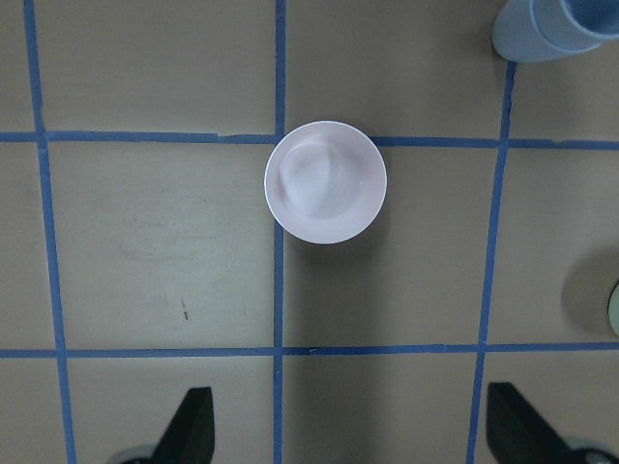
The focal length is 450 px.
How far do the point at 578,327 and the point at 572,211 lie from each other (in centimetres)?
14.2

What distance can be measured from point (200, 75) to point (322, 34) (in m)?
0.128

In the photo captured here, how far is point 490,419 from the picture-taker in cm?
14.3

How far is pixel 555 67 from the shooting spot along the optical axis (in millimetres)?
467

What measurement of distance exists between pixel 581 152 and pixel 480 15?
7.24 inches

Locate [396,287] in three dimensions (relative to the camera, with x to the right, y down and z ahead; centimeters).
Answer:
(9.5, 6.1, 50.6)

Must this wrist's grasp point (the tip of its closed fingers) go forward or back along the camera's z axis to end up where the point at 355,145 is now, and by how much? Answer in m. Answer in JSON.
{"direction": "forward", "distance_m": 0.283}

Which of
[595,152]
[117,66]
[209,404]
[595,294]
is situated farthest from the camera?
[595,294]

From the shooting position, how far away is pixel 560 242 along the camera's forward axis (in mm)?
507

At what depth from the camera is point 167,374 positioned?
51.0cm

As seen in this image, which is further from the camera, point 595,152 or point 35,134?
point 595,152

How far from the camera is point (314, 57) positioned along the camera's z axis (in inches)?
17.70

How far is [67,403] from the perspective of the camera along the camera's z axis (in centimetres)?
51.0

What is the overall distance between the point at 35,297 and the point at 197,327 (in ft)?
0.575

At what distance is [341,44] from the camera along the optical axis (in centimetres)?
44.9

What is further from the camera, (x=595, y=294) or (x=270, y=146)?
(x=595, y=294)

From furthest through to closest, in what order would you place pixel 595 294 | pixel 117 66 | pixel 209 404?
pixel 595 294 > pixel 117 66 > pixel 209 404

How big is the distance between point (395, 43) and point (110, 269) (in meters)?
0.379

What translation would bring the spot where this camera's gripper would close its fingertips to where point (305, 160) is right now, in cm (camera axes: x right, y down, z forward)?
(-2.0, -13.3, 30.6)

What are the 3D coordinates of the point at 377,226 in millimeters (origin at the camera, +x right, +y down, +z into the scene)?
(72, -8, 490)

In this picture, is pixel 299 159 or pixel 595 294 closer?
pixel 299 159

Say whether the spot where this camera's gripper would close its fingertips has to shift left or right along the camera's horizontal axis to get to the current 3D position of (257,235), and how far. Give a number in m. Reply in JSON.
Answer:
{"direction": "left", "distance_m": 0.071}

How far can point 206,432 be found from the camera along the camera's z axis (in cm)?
13.7

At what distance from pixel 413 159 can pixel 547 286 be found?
0.220m

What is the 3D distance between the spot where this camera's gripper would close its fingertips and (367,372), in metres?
0.384

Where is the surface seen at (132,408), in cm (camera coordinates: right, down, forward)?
(-20.7, 20.1, 51.6)

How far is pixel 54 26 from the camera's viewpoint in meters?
0.429
